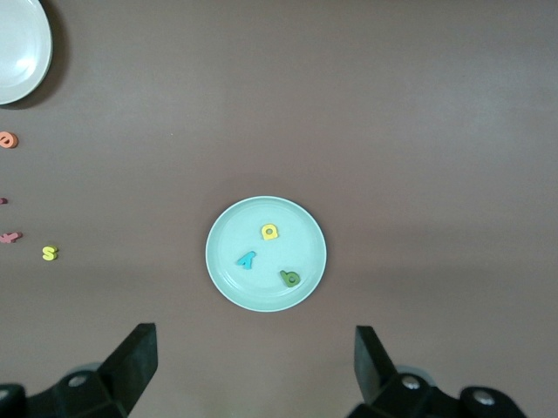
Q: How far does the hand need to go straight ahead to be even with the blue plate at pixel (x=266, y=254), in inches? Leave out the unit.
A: 16.0
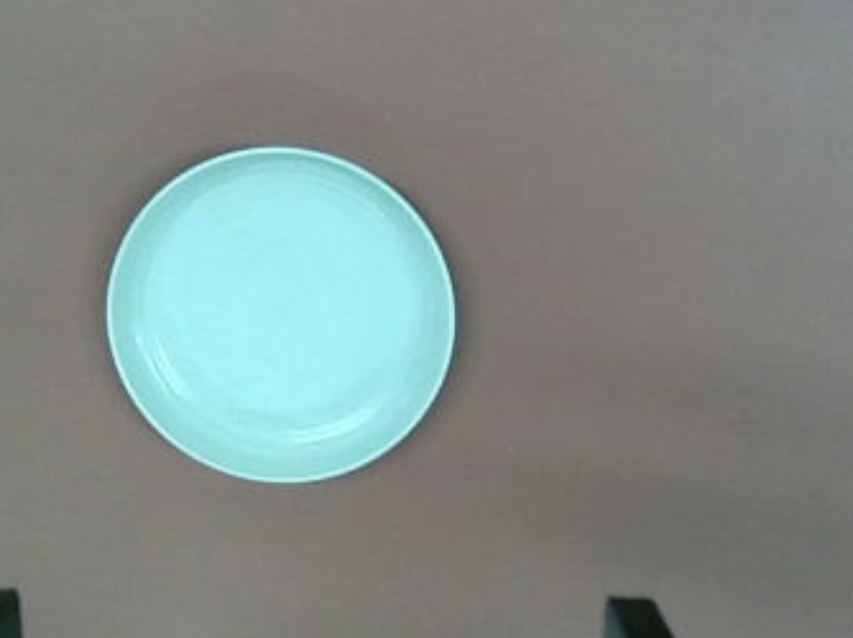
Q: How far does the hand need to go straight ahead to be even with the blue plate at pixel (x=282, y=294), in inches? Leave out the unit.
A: 16.5
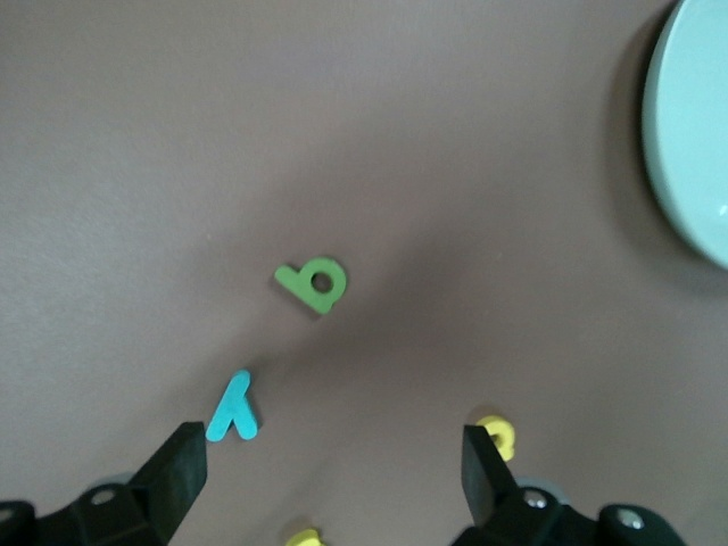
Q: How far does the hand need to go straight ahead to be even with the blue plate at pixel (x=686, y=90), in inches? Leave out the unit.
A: 4.6
